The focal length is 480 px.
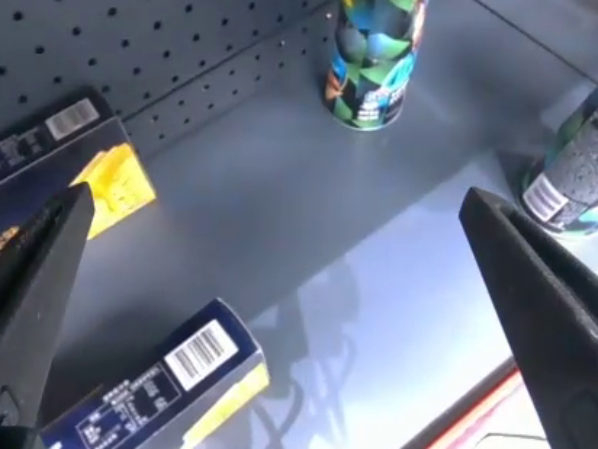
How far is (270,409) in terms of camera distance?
31.3cm

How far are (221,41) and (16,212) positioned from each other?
0.633ft

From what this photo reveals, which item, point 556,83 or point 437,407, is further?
point 556,83

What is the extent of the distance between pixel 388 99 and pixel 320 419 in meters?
0.241

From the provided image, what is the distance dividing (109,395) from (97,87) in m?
0.208

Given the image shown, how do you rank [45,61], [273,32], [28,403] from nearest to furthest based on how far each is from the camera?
1. [28,403]
2. [45,61]
3. [273,32]

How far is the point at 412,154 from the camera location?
16.01 inches

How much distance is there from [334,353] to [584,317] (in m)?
0.258

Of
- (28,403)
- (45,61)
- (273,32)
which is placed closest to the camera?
(28,403)

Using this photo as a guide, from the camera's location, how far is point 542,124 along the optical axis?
0.421 meters

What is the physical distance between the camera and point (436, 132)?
416 mm

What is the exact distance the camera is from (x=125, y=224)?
1.228 ft

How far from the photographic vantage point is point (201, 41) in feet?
1.136

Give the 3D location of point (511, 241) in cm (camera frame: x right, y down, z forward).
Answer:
(4.4, 0.4, 10.6)

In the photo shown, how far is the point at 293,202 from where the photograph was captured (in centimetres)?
38.5

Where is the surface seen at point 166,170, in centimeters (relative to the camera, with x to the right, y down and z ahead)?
(-11.3, -4.6, 39.8)

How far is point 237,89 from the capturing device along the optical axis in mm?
410

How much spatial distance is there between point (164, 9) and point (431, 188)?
238 mm

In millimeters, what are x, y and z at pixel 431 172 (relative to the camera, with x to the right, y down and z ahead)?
(105, -42, 400)

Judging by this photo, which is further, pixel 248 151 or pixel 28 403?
pixel 248 151

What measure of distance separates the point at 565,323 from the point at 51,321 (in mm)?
96

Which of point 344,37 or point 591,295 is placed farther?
point 344,37

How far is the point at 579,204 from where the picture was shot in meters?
0.341
